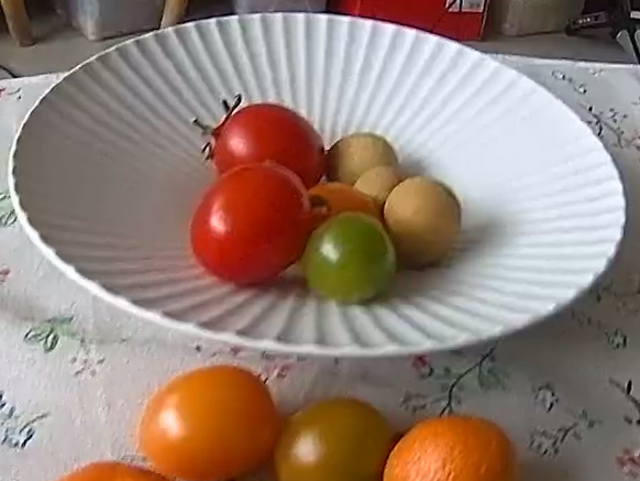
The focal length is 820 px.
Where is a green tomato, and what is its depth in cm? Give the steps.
Position in the image: (348, 257)
Opposite edges: (305, 281), (391, 238)
Size in pixels = √((391 - 305)² + (281 - 238)²) = 96 px
Actual size ≈ 2.8 cm
Distance = focal length × actual size / size in pixels = 820 × 2.8 / 96 = 23.9 cm
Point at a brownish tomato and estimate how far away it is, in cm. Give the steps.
Position in the image: (334, 455)
Opposite edges: (279, 438), (383, 469)
Size in pixels = √((383 - 279)² + (469 - 438)²) = 109 px
Actual size ≈ 2.8 cm
Distance = focal length × actual size / size in pixels = 820 × 2.8 / 109 = 21.1 cm
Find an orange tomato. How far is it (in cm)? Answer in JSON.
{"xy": [210, 422], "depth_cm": 21.1}
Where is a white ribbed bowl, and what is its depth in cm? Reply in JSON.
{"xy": [120, 122], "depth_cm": 30.2}
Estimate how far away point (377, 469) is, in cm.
21.0
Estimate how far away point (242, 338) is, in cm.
20.3
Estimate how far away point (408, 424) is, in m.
0.238
